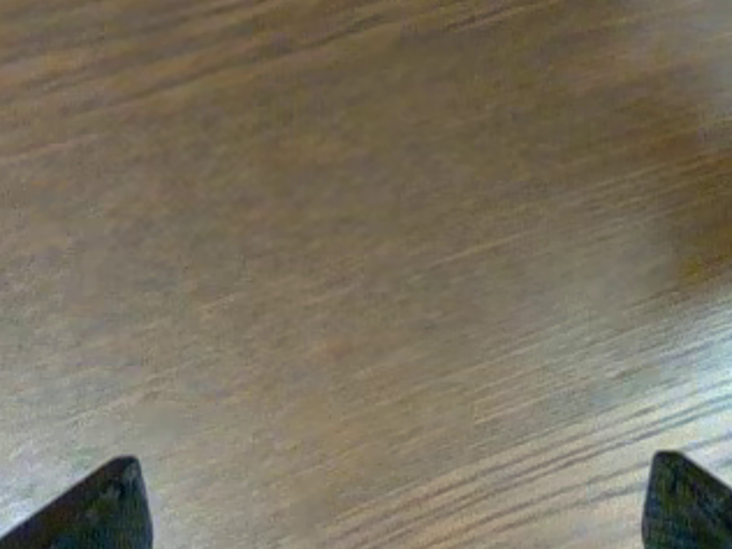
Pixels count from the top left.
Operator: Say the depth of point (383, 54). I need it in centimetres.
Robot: About 19.5 cm.
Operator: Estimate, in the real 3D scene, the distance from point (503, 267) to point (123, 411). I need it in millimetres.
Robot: About 115 mm.
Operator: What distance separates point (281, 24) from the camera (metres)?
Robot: About 0.190 m.
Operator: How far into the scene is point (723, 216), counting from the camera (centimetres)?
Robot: About 22.1 cm.
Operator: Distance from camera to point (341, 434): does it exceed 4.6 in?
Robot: Yes.
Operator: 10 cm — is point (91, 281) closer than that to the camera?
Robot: No.
